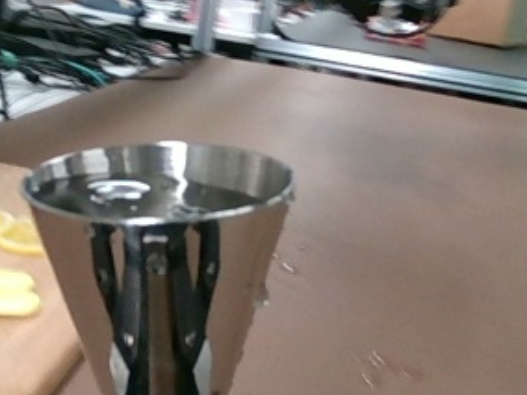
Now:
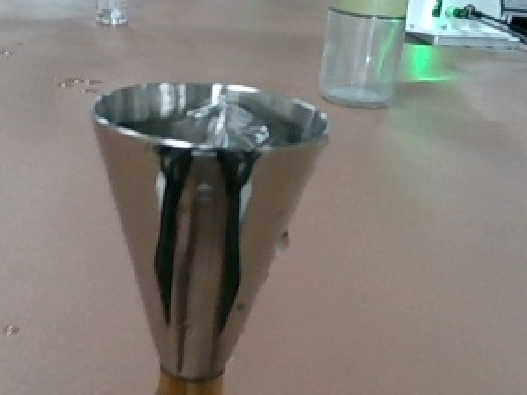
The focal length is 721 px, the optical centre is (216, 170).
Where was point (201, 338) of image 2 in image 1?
moved
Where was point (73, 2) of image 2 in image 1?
[363, 148]
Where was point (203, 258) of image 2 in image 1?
moved
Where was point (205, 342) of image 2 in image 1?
moved
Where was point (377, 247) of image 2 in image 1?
out of view
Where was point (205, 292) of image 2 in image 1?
moved
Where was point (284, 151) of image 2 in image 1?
moved
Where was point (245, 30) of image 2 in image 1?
out of view
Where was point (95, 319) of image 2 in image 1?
out of view
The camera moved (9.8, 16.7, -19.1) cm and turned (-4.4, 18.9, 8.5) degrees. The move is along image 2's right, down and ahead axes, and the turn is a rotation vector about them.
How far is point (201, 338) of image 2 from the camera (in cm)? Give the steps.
Match in image 1: it moved, so can't triangulate
Depth ≈ 14.0 cm
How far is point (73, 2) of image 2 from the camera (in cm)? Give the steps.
Match in image 1: (363, 148)
Lens distortion: small
With the camera's turn undone = (363, 148) rotated by (4.4, -18.9, -8.5) degrees = (115, 89)
Shift in y = 89 − 2 = 87 px
Pixels from centre = 89 − 170 = -81 px
Depth = (focal length × move down − pixels from centre × move ahead) ÷ shift = (721 × 16.7 − (-81) × (-19.1)) ÷ 87 = (12040.7 − 1547.1) ÷ 87 = 10493.6 ÷ 87 = 120.6 cm
